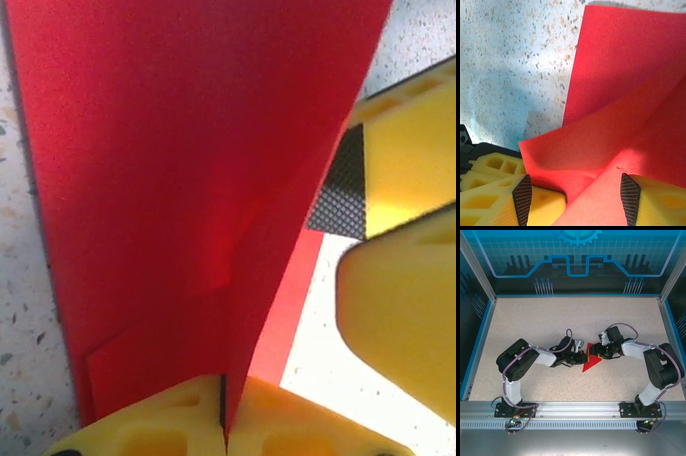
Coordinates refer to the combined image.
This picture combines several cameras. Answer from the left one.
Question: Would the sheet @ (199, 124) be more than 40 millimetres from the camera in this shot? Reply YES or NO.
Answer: YES

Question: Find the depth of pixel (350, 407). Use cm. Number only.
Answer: 17.1

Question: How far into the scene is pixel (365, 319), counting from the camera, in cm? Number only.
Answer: 6.4

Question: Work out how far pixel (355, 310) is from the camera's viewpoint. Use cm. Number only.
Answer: 6.5

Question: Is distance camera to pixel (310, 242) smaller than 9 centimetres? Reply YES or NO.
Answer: NO

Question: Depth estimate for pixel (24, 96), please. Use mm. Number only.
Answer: 73

